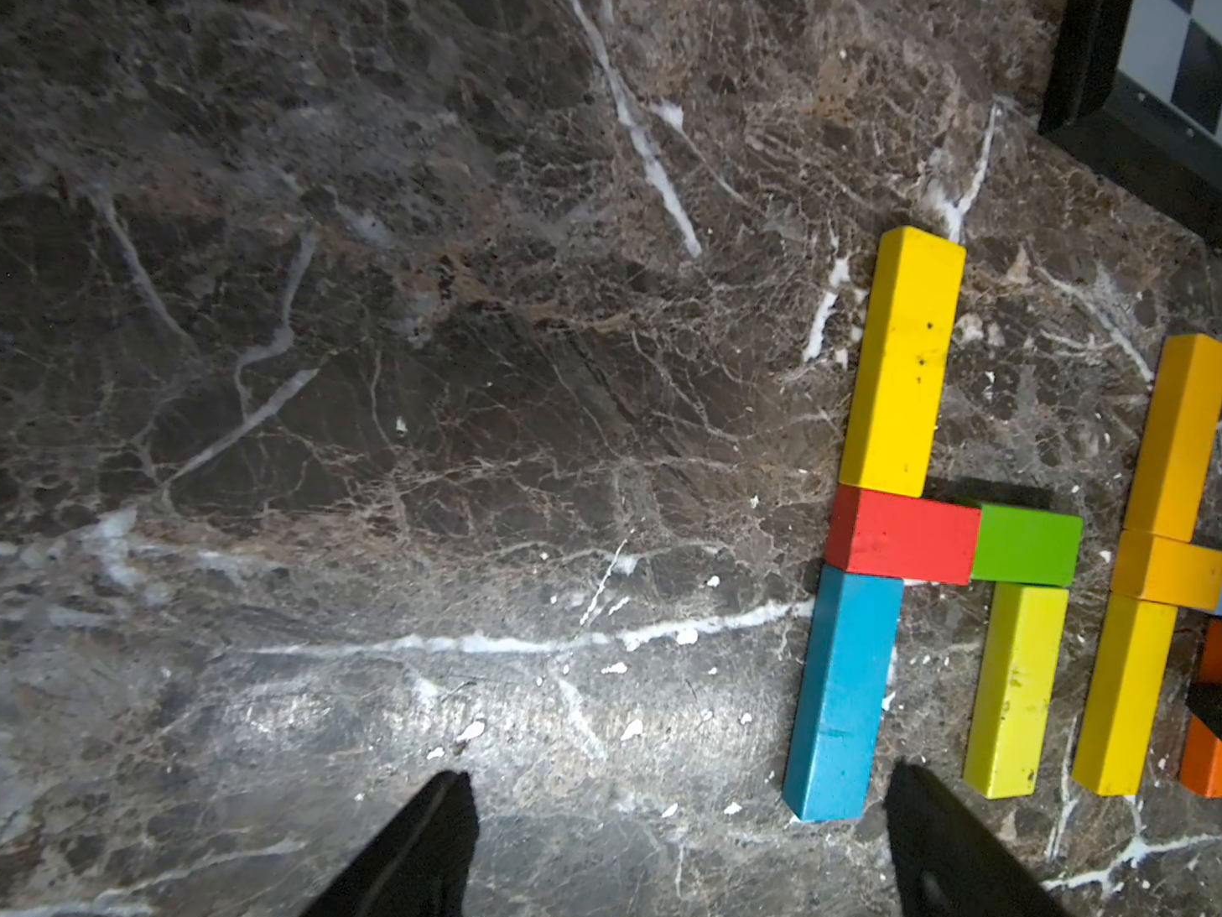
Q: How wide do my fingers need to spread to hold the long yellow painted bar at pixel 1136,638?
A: Probably around 33 millimetres.
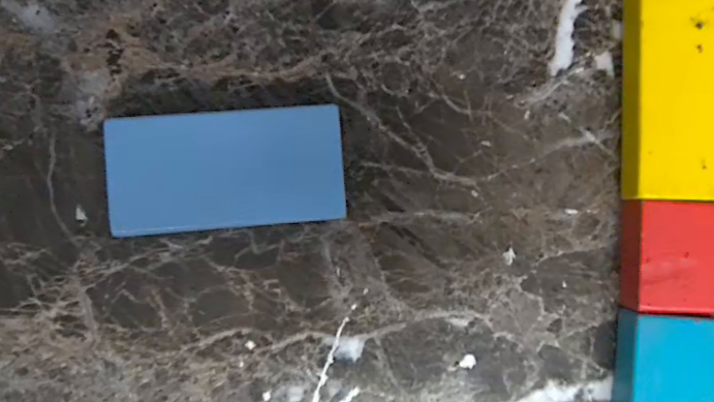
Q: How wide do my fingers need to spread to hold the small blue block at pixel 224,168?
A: Probably around 28 millimetres.
